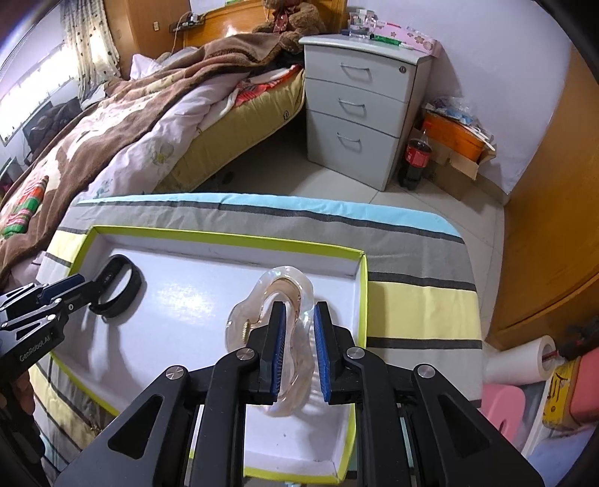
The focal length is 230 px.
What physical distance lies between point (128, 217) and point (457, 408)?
321 millimetres

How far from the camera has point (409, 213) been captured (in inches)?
8.23

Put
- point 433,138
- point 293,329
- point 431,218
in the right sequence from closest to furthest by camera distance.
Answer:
point 293,329 → point 431,218 → point 433,138

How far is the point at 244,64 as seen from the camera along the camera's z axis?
607 mm

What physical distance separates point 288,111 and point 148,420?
2.992 feet

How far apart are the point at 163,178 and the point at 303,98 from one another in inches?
23.70

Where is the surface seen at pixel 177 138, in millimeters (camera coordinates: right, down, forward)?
(-304, -285, 472)

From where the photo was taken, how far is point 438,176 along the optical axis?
34.12 inches

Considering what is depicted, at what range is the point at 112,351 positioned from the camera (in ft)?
0.47

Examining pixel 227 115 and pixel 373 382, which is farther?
pixel 227 115

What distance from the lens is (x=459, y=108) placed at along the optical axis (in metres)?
0.64

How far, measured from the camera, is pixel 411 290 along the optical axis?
0.17 meters

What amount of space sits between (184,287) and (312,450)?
0.524 feet

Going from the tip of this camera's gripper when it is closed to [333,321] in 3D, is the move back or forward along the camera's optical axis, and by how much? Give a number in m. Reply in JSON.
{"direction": "forward", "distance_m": 0.030}

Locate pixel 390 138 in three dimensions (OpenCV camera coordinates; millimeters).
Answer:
(324, -399, 694)

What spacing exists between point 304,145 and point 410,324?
109.4 centimetres

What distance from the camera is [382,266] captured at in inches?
7.11

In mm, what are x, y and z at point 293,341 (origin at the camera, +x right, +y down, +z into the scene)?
(-3, 50, 120)

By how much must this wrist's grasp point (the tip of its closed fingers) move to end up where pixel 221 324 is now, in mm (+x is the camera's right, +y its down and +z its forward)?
(-58, 18, 30)

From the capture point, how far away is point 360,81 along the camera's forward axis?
0.58 m

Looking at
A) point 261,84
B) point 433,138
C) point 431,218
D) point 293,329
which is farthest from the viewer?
point 433,138

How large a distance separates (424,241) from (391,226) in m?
0.04

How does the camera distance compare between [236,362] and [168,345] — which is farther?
[168,345]

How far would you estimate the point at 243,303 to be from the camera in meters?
0.13

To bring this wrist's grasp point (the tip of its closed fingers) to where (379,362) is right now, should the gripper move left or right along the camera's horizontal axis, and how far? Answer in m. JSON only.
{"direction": "right", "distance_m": 0.027}

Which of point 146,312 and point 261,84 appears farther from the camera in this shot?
point 261,84

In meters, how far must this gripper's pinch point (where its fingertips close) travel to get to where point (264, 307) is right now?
0.02
